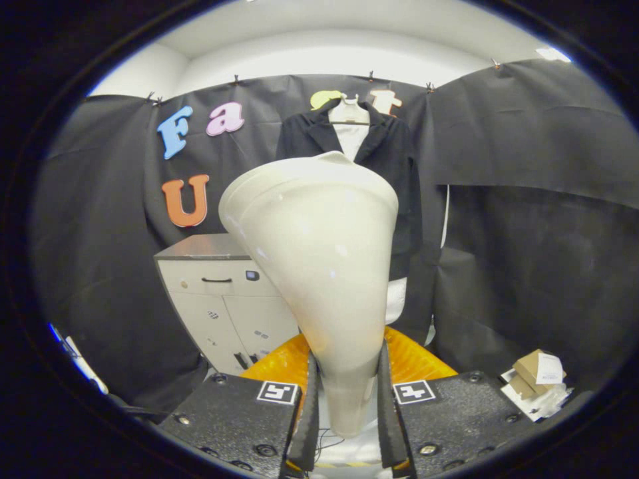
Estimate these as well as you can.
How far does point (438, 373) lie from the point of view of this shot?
67 millimeters
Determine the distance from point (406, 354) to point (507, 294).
786 millimeters
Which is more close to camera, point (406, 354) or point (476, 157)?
Point (406, 354)
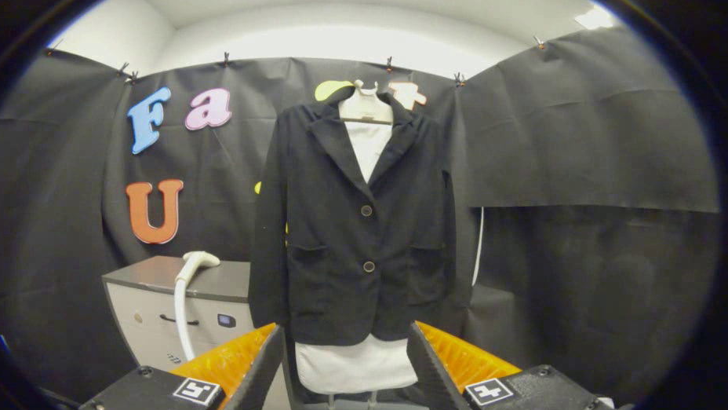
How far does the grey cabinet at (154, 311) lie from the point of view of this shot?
403 millimeters
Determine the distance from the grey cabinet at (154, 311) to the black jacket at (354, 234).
555 millimeters
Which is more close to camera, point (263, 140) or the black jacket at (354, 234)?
The black jacket at (354, 234)
